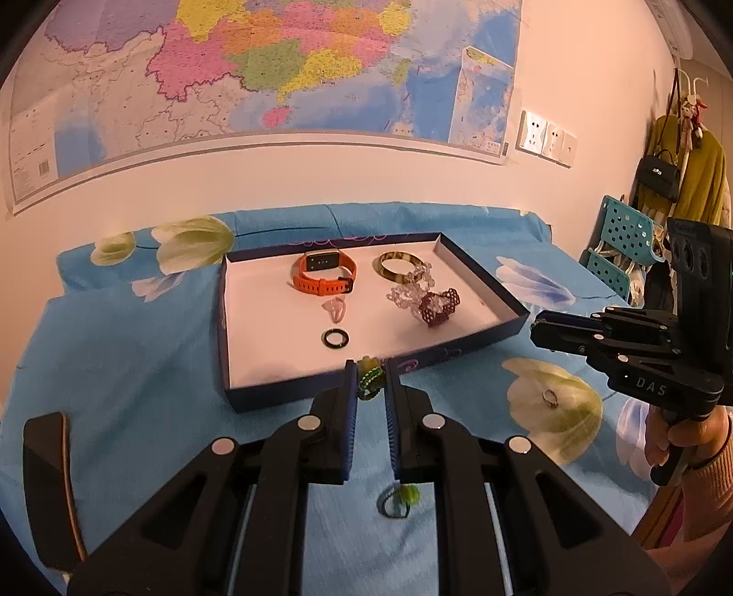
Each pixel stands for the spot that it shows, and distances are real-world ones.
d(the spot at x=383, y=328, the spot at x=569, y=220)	76.6 centimeters
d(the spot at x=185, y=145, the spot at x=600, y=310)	66.3 centimeters
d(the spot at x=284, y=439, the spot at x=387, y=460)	12.7 centimeters
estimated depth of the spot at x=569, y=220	67.7 centimeters
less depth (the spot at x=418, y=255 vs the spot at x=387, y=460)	the spot at x=387, y=460
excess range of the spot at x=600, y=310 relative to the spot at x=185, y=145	7.7 centimeters
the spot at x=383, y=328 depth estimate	27.3 centimeters
